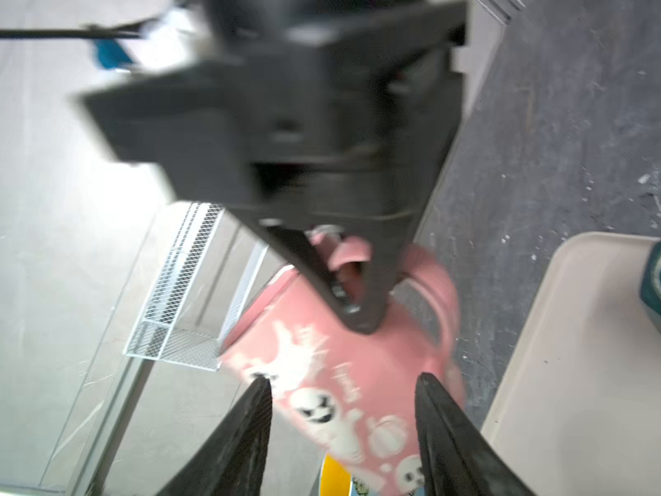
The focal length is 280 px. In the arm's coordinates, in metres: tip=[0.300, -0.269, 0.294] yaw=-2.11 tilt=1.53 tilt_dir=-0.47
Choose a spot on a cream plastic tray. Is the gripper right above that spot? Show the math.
Cream plastic tray: pixel (611, 417)
Where the gripper would land: right of the picture
Gap right in the picture ≈ -0.014 m
Gap up in the picture ≈ 0.068 m
Picture right, in the arm's axes = (cos(yaw), sin(yaw)) = (cos(-2.11), sin(-2.11)) = (-0.513, -0.858)
Picture up, in the arm's axes = (-sin(yaw), cos(yaw)) = (0.858, -0.513)
Move = gap right * picture right + gap up * picture up = -0.014 * (-0.513, -0.858) + 0.068 * (0.858, -0.513) = (0.066, -0.023) m
Goal = tip + move = (0.300, -0.269) + (0.066, -0.023) = (0.366, -0.292) m
Distance to move = sqrt(0.066^2 + (-0.023)^2) = 0.070 m
Lined up (within 0.02 m)? 0.070 >= 0.02, so no
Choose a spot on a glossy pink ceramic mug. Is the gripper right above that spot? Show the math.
Glossy pink ceramic mug: pixel (344, 376)
Where the gripper would land: right of the picture
Gap right in the picture ≈ -0.012 m
Gap up in the picture ≈ 0.016 m
Picture right, in the arm's axes = (cos(yaw), sin(yaw)) = (cos(-2.11), sin(-2.11)) = (-0.513, -0.858)
Picture up, in the arm's axes = (-sin(yaw), cos(yaw)) = (0.858, -0.513)
Move = gap right * picture right + gap up * picture up = -0.012 * (-0.513, -0.858) + 0.016 * (0.858, -0.513) = (0.020, 0.002) m
Goal = tip + move = (0.300, -0.269) + (0.020, 0.002) = (0.320, -0.267) m
Distance to move = sqrt(0.020^2 + 0.002^2) = 0.02010 m
Lined up (within 0.02 m)? 0.02010 >= 0.02, so no
